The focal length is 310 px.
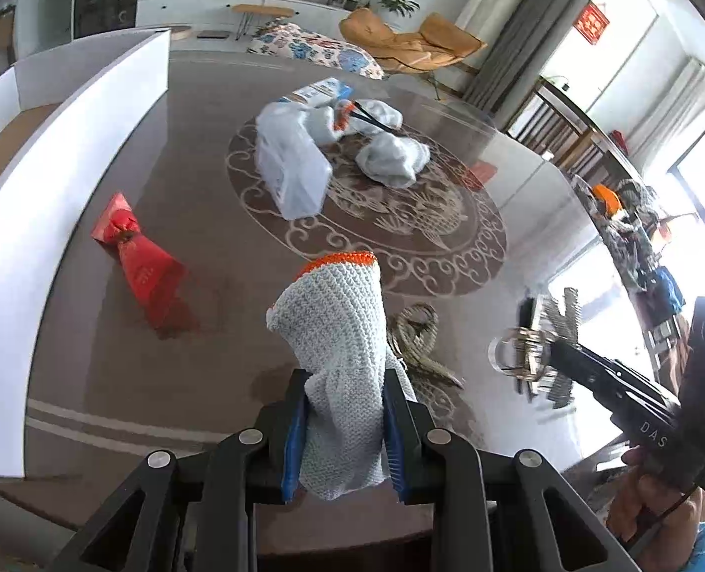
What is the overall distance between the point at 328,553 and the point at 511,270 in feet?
1.155

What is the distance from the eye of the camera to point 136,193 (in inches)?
8.72

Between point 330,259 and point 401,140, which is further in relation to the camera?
point 401,140

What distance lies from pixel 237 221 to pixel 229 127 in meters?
0.157

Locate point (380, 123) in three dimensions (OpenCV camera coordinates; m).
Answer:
(0.037, -0.204, 0.346)

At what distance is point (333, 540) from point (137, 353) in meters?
0.177

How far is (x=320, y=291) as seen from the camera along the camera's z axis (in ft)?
0.355

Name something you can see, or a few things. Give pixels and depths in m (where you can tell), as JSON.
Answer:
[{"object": "plastic bag", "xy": [294, 164], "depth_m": 0.228}, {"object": "coiled rope", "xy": [418, 338]}, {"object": "blue-and-white packet", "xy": [318, 91], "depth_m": 0.370}, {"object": "red pouch", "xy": [141, 258], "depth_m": 0.164}, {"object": "white box container", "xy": [49, 164]}, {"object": "orange cuff", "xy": [348, 258]}]

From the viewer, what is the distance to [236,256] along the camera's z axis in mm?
226

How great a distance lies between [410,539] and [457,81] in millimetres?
3139

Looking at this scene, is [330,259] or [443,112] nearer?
[330,259]

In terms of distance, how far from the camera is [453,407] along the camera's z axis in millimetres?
224

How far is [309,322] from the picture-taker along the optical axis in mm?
109

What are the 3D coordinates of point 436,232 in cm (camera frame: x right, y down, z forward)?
(9.2, -5.9, 32.5)

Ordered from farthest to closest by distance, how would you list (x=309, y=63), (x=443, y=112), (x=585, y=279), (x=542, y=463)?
(x=443, y=112)
(x=309, y=63)
(x=585, y=279)
(x=542, y=463)

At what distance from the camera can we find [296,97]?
1.117 ft

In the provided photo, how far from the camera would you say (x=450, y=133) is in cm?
50.8

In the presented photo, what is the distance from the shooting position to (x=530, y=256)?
1.261ft
